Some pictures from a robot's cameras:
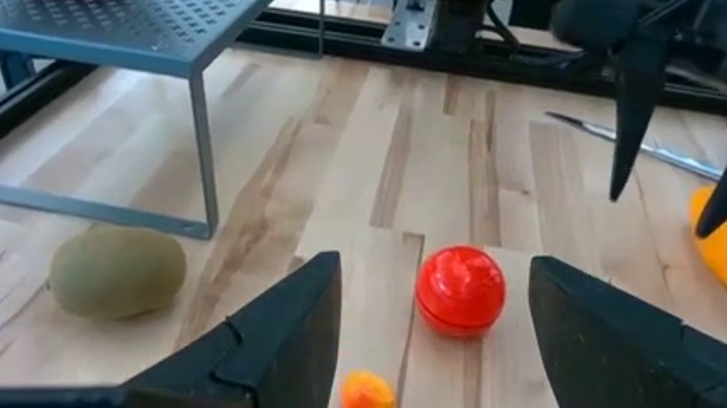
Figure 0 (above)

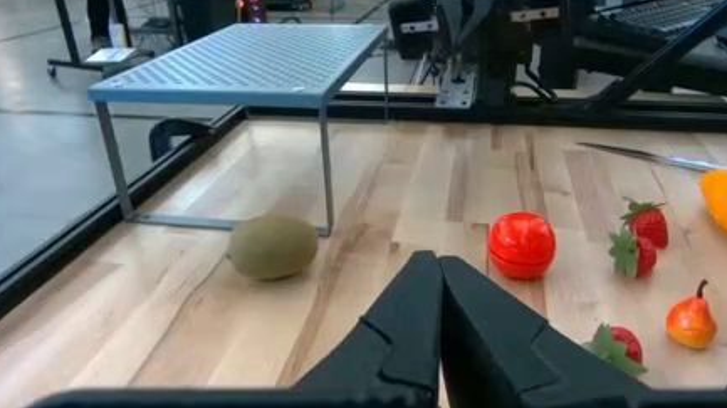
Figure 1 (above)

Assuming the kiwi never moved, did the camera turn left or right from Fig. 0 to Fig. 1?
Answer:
Left
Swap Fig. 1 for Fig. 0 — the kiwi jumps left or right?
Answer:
Left
